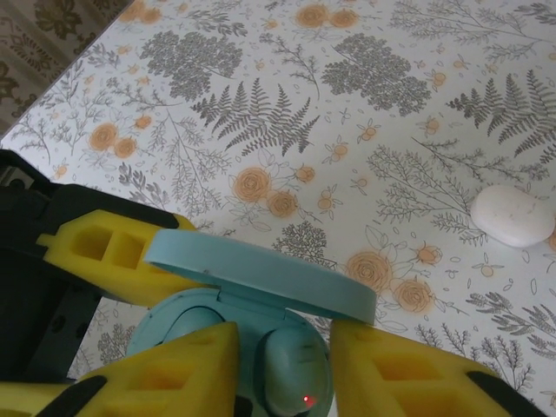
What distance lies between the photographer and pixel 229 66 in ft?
1.399

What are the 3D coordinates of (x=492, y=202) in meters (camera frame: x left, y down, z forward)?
(-0.175, -0.004, 0.278)

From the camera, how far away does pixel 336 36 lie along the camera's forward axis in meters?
0.409

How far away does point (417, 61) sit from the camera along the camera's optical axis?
0.372 metres

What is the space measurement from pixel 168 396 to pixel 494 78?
410 mm

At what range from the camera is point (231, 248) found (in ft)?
0.231

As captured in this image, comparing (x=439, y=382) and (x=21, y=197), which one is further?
(x=21, y=197)

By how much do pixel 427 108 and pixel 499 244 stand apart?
0.498 ft

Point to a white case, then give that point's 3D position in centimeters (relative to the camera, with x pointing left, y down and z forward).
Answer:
(514, 215), at (-18.9, 0.5, 27.0)

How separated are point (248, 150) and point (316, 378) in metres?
0.308

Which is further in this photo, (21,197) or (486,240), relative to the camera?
(486,240)

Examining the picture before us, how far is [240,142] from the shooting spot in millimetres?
382

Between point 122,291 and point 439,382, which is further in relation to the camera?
point 122,291

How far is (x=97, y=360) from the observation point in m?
0.327

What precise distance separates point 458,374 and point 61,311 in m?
0.140

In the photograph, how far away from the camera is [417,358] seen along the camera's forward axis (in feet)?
0.230

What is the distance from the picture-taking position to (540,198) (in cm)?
29.6

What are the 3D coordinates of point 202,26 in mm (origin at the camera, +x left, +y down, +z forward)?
(107, -250, 463)
